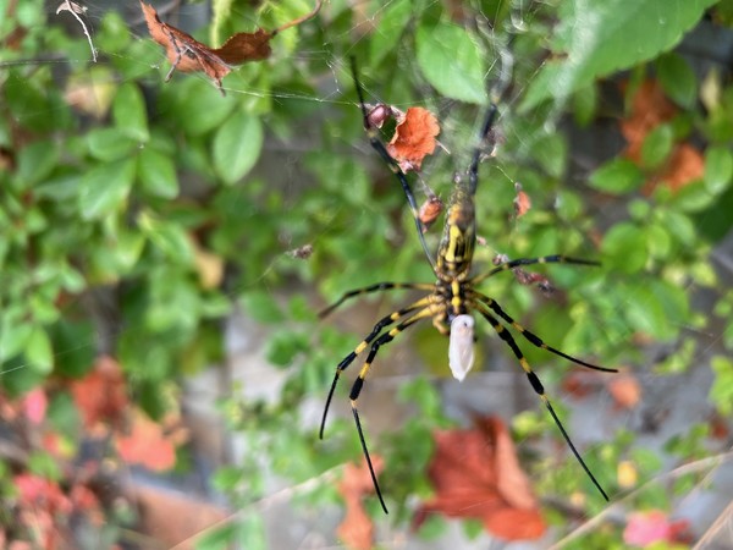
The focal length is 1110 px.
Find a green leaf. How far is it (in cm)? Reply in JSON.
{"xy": [452, 62], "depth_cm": 22.6}
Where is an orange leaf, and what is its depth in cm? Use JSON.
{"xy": [483, 482], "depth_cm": 31.7}
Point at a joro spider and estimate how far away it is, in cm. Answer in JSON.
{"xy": [447, 297], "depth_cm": 23.6}
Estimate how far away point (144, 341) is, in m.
0.39
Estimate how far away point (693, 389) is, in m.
0.34
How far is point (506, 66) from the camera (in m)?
0.24
